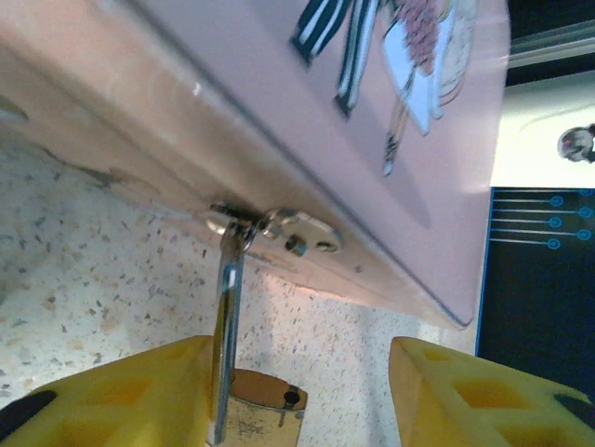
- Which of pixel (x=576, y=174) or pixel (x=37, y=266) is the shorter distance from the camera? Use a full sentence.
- The nearer to the camera, of pixel (x=576, y=174) and pixel (x=37, y=266), is pixel (x=37, y=266).
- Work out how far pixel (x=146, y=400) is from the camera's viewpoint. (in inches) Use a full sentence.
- The range from the camera to pixel (x=146, y=400) is 2.4 inches.
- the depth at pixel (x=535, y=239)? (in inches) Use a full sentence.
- The distance between the lens and pixel (x=535, y=239) is 24.2 inches.
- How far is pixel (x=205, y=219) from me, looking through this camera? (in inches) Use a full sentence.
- From the lens, pixel (x=205, y=219) is about 4.1 inches away.
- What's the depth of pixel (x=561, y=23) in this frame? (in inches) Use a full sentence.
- In this image, the depth of pixel (x=561, y=23) is roughly 24.5 inches.
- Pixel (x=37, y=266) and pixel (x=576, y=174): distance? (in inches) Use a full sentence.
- The segment joining pixel (x=37, y=266) and pixel (x=576, y=174) has a length of 20.9 inches.
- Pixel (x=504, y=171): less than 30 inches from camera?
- yes
